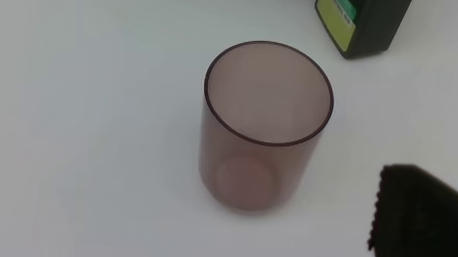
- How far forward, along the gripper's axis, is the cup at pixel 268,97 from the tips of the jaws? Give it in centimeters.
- Approx. 23.3 centimeters.
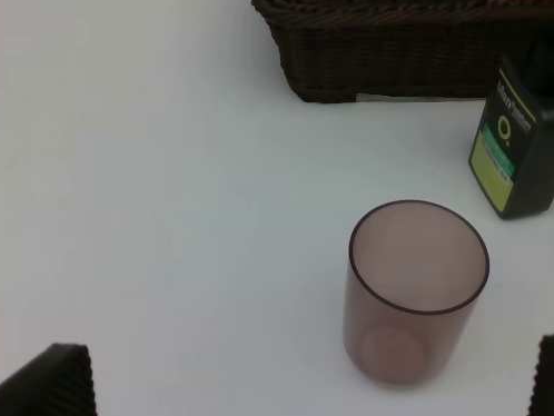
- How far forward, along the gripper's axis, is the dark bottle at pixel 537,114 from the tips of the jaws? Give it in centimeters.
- Approx. 27.6 centimeters.
